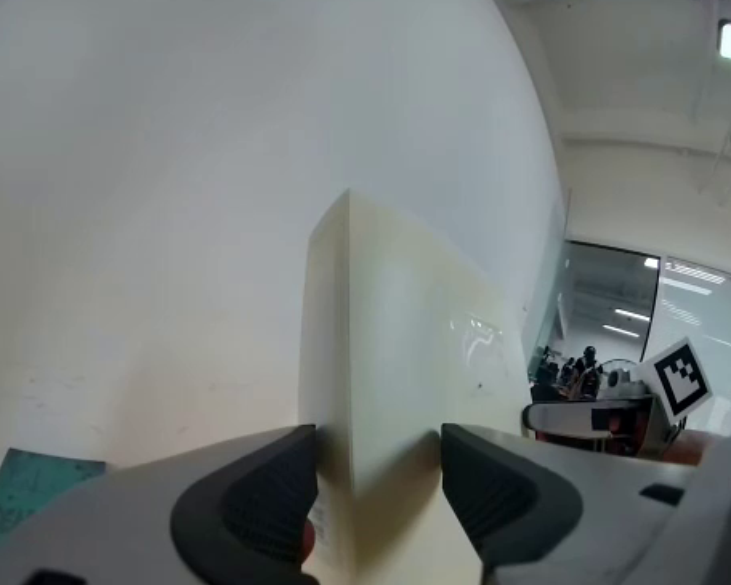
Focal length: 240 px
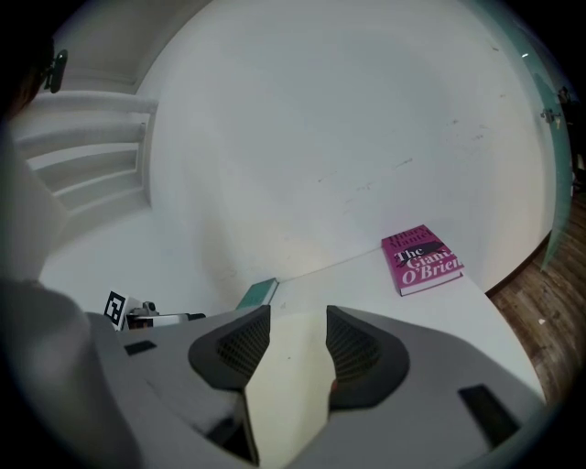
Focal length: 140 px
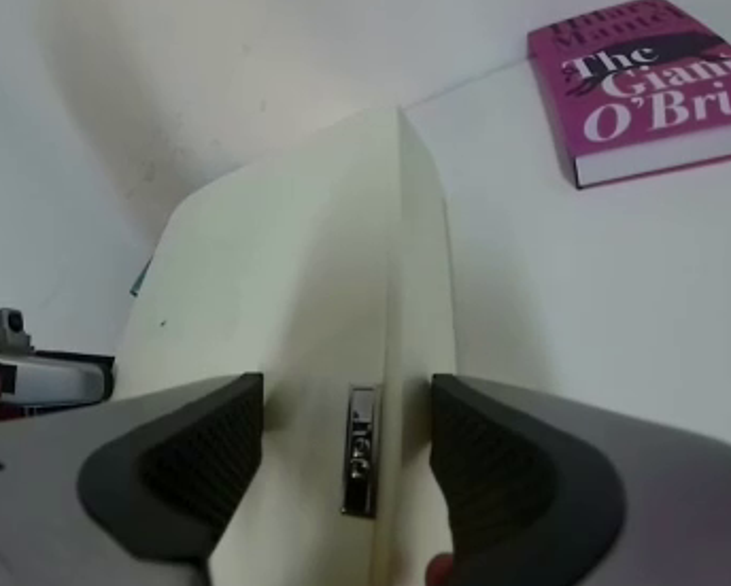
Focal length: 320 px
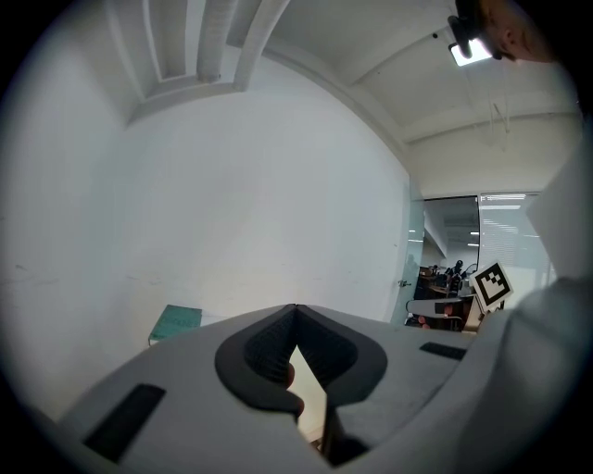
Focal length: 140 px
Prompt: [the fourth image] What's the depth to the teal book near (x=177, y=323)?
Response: Maybe 0.391 m.

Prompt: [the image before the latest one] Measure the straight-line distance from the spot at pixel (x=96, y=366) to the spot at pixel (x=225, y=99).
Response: 0.414 m or so.

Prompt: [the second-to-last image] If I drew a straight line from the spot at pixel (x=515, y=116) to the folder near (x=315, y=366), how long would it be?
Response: Best guess: 0.291 m.

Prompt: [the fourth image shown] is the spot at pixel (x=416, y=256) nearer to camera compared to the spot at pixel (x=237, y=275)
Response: no

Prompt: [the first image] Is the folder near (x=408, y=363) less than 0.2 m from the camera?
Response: yes

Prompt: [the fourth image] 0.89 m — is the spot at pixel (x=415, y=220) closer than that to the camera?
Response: no

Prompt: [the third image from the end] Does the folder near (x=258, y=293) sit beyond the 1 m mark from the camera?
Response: no

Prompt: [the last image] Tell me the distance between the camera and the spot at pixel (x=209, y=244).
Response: Looks like 0.578 m.

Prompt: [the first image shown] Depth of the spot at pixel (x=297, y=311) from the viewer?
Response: That's 0.394 m.

